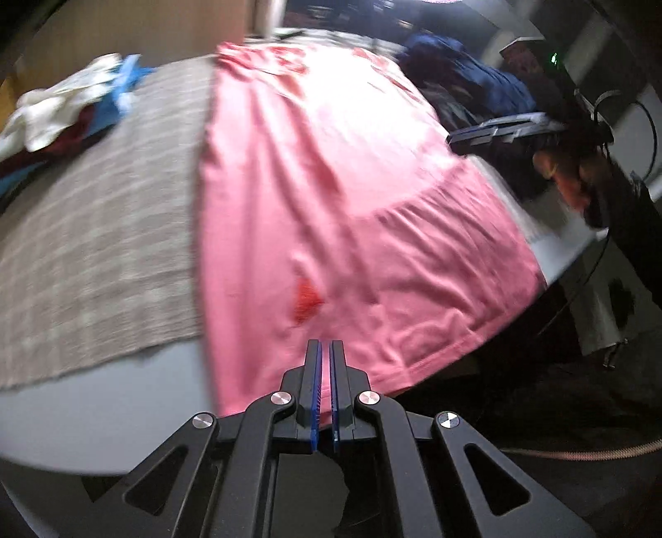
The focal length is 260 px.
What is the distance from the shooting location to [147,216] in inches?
6.78

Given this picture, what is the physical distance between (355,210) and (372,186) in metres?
0.038

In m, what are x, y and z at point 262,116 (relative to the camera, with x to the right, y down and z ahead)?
(-0.073, -0.180, 0.234)

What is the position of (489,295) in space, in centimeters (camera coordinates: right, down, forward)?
(15.6, 1.6, 21.1)

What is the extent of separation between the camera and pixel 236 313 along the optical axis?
16.1cm

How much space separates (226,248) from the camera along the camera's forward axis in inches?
6.91

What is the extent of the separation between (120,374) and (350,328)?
173 millimetres

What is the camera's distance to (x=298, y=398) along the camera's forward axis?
0.267 ft

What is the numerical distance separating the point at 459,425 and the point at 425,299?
14.3cm

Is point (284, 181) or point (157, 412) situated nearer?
point (157, 412)

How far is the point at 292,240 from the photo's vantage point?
0.617 feet

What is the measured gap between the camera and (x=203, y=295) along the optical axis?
0.161 m

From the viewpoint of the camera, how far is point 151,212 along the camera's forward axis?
0.174 m

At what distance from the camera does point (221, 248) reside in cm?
17.5

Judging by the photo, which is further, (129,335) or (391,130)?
(391,130)

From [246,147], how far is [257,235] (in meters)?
0.103

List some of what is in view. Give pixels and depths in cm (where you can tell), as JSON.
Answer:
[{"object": "pink T-shirt", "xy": [331, 199], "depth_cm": 20.8}, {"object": "beige cloth", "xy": [104, 232]}]

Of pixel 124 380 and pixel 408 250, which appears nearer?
pixel 124 380
